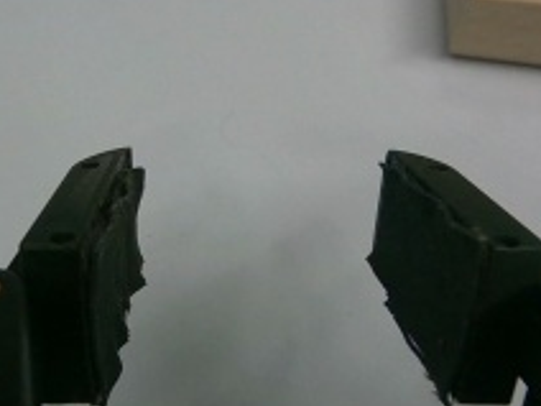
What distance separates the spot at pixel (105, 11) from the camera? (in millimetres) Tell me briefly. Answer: The spot at pixel (105, 11) sits 211 millimetres from the camera.
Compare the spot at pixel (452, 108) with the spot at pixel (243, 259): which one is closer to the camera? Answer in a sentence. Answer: The nearer to the camera, of the spot at pixel (452, 108) and the spot at pixel (243, 259), is the spot at pixel (243, 259).
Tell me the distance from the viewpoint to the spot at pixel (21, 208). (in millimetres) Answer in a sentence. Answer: The spot at pixel (21, 208) appears at a camera distance of 162 millimetres.
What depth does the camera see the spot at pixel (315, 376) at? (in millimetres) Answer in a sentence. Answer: The camera depth at the spot at pixel (315, 376) is 143 millimetres.
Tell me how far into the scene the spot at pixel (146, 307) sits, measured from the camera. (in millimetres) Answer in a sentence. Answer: The distance from the camera to the spot at pixel (146, 307) is 149 millimetres.
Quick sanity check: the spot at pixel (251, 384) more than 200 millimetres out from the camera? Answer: No.
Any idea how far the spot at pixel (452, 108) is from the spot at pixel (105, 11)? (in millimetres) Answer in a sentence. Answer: The direct distance between the spot at pixel (452, 108) and the spot at pixel (105, 11) works out to 135 millimetres.
